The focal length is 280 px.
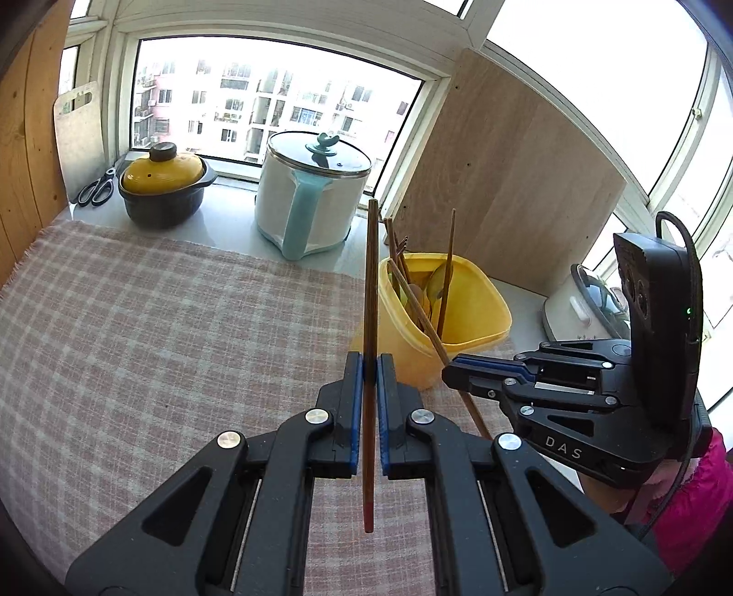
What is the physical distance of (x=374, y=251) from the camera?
0.427 ft

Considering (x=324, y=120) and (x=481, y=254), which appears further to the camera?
(x=481, y=254)

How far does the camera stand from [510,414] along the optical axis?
12.2cm

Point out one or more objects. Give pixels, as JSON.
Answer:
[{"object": "brown chopstick", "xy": [370, 293]}]

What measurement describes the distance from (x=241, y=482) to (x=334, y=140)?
1.374 ft

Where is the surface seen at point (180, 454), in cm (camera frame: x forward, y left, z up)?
(19.2, 17.9, -15.7)

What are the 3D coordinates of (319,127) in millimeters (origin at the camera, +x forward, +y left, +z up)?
(510, 100, 334)

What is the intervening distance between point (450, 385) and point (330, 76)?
551 millimetres

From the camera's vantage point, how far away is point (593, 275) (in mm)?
519

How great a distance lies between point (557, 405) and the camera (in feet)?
0.365

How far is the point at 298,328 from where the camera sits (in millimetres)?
347

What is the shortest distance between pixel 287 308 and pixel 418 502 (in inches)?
11.38

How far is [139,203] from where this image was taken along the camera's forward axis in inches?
12.02

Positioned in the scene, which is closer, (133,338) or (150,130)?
(133,338)

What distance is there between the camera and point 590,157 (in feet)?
1.431

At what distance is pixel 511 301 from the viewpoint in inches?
22.99

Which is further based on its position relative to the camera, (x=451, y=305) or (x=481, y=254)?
(x=481, y=254)

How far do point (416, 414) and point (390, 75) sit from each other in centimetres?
57.1
